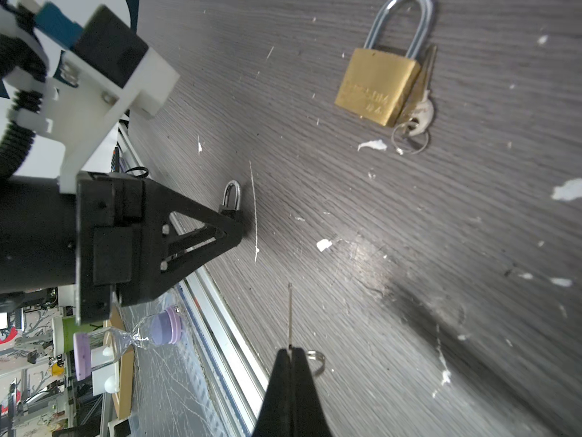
The depth of the thin key at (289, 314) is 16.9 cm.
A straight line from the point at (464, 315) to the thin key at (289, 314) would be 10.3 cm long.
The picture puts the point at (463, 198) at a depth of 10.0 cm.
